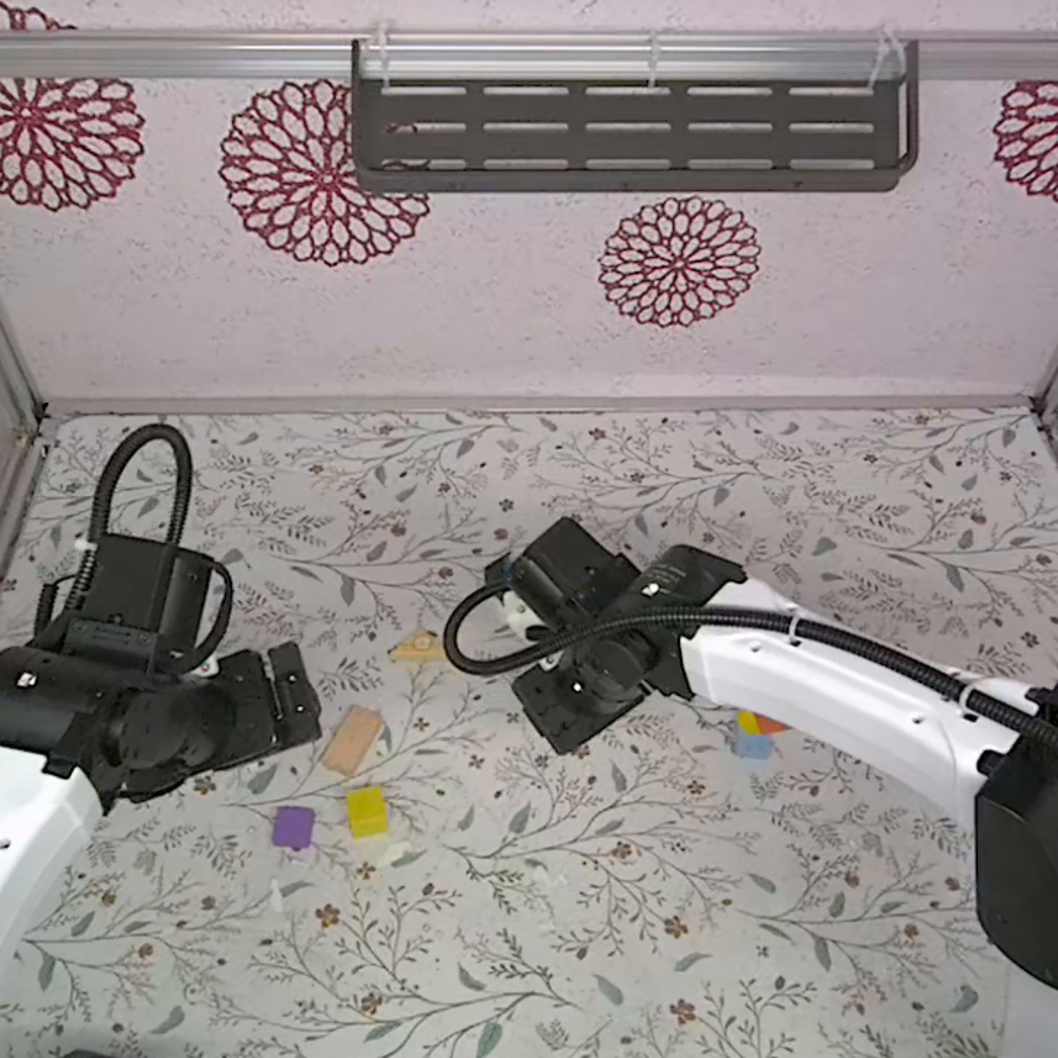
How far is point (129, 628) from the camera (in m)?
0.583
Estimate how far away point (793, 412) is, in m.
1.237
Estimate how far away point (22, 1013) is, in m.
0.827
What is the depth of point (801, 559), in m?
1.109
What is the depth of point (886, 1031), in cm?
82.0
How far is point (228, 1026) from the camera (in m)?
0.821
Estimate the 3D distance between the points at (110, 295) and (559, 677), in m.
0.687
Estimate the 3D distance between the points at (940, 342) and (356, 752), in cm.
79.6
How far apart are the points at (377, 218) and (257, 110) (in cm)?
15.8
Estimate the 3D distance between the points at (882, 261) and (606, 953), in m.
0.753
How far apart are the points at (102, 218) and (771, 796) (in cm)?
84.4
